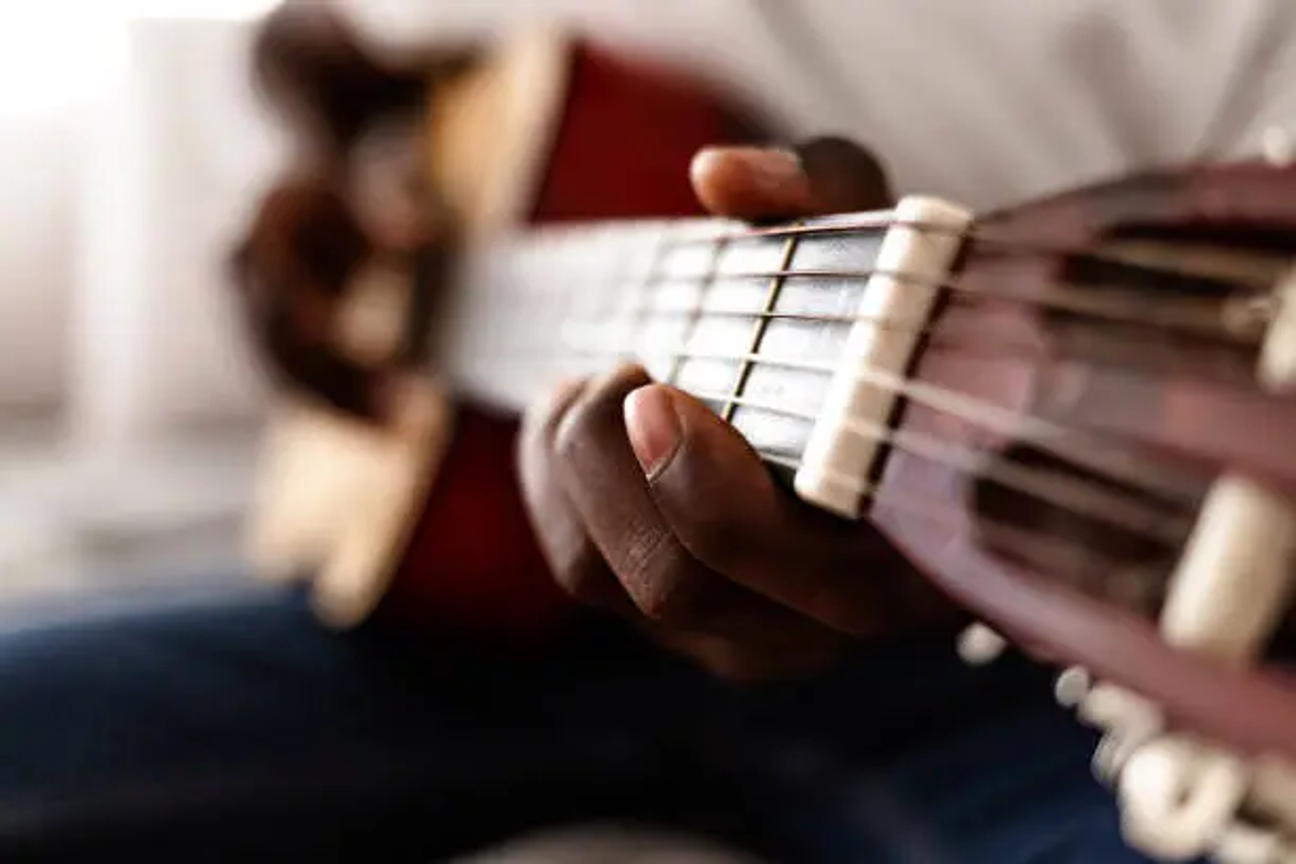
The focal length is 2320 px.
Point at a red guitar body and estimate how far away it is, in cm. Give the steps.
Pixel: (479, 460)
Edges: (445, 630), (653, 70)
Size in pixels = √((653 − 445)² + (630 − 70)²) = 597 px
Actual size ≈ 19.2 cm
Distance = focal length × actual size ÷ size in pixels = 2320 × 19.2 ÷ 597 = 74.6 cm
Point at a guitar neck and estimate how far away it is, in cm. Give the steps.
Pixel: (670, 314)
Edges: (445, 318), (856, 310)
Size in pixels = √((856 − 445)² + (318 − 310)²) = 411 px
Actual size ≈ 9.8 cm
Distance = focal length × actual size ÷ size in pixels = 2320 × 9.8 ÷ 411 = 55.3 cm
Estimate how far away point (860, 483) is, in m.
0.457
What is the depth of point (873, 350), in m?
0.456
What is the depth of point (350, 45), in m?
0.864
